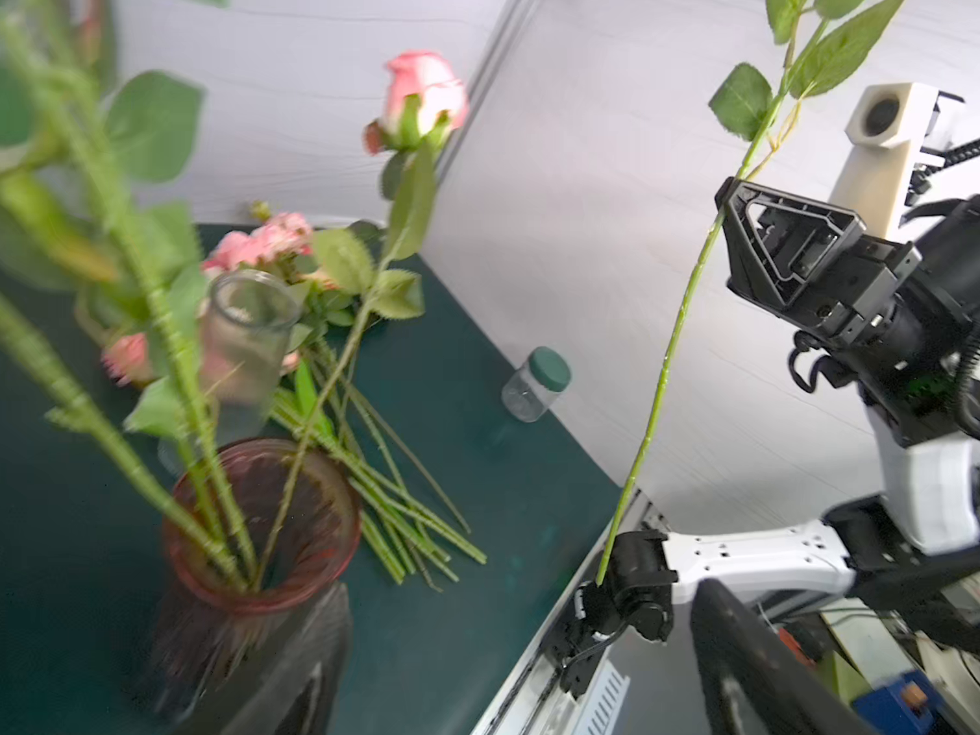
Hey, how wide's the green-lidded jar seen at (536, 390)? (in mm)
82 mm

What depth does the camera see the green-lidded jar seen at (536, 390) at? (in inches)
29.0 in

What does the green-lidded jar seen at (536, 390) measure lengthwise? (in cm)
12.9 cm

